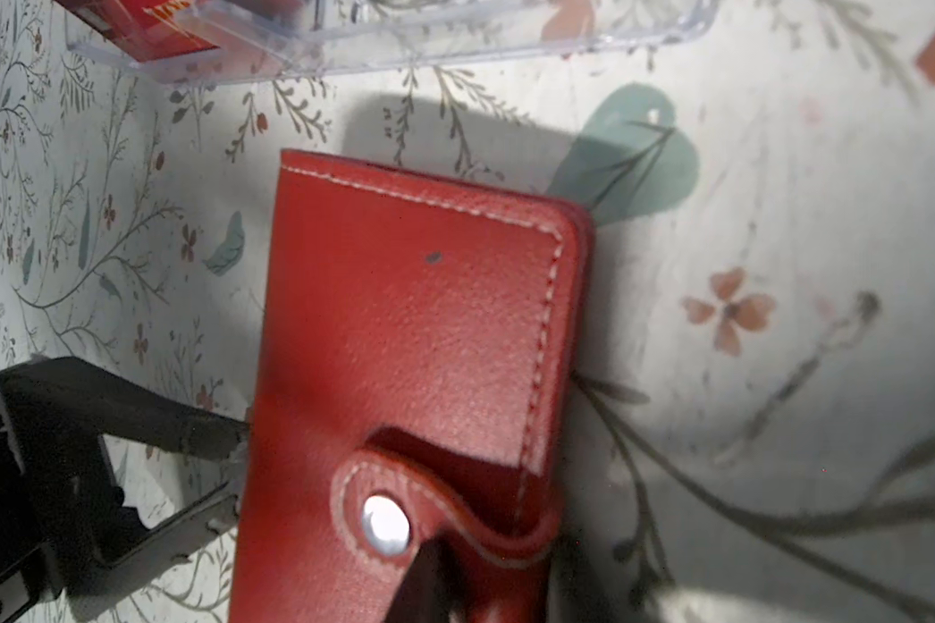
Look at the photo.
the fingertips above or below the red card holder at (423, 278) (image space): below
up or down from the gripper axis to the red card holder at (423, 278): up
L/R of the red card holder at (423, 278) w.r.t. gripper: left
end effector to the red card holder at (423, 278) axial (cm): 2.2
